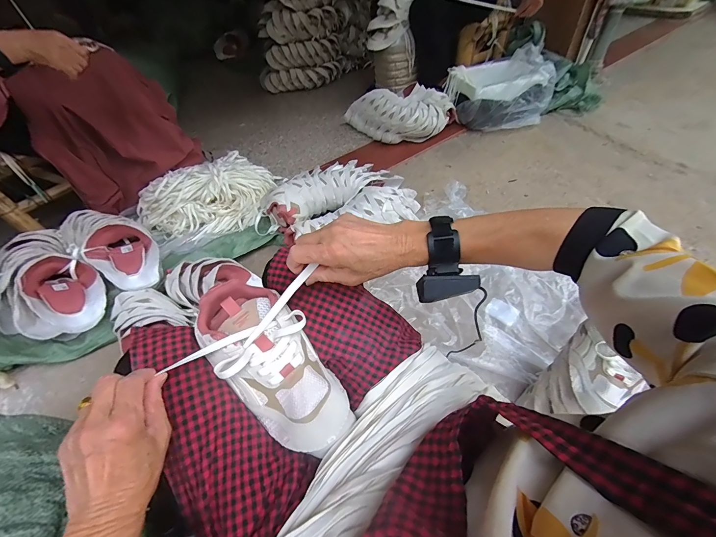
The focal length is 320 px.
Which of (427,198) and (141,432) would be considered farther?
(427,198)

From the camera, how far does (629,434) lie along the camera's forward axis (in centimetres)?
20.7

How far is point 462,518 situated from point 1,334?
1113mm

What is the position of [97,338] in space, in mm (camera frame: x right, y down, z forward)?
(-647, 174, 788)

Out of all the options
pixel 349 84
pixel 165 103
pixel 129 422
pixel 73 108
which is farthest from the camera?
pixel 349 84

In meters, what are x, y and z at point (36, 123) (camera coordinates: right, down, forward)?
(-0.903, -0.407, 0.891)

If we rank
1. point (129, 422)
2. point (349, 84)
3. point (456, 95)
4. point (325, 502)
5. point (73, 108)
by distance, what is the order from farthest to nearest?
point (349, 84)
point (456, 95)
point (73, 108)
point (325, 502)
point (129, 422)

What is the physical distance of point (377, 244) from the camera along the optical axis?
356 millimetres

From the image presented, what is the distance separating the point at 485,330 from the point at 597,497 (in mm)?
651

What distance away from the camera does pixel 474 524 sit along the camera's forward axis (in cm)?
22.6

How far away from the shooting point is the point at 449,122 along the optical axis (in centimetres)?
134.7

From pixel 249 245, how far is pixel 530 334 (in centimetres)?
81.7

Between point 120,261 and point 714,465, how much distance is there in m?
1.069

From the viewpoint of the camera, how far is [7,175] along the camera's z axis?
90.4 centimetres

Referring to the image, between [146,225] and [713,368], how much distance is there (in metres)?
1.263

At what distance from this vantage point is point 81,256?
809 millimetres

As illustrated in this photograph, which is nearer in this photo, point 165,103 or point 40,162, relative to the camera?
point 40,162

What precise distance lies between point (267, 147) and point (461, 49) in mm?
959

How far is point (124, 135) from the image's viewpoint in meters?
1.025

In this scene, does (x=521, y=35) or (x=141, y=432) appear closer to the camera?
(x=141, y=432)

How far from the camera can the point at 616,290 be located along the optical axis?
27.6 cm

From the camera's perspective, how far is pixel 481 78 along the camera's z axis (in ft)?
4.412

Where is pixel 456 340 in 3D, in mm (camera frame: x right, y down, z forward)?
(258, 189, 830)
